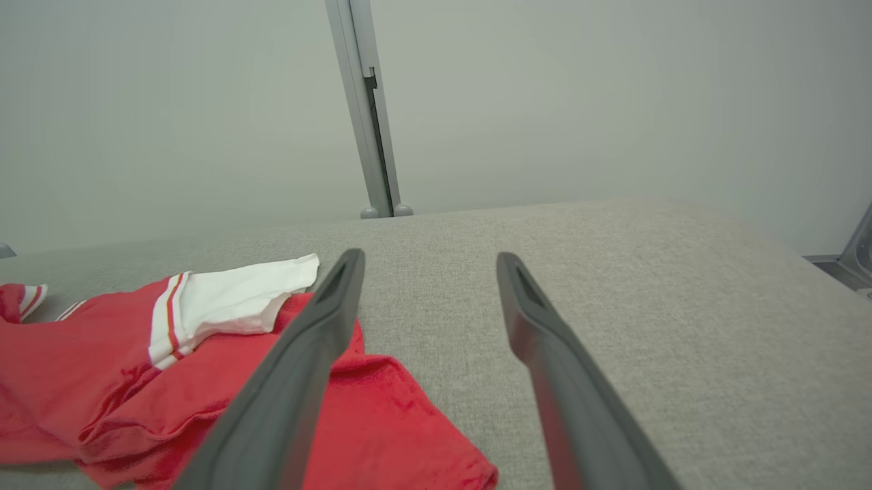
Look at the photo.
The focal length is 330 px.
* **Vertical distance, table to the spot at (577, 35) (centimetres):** 16
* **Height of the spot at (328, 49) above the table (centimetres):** 18
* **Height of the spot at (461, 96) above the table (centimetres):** 9
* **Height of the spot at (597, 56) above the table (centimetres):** 13
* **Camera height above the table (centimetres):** 17
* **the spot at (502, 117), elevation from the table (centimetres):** 5
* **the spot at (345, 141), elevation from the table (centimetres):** 3
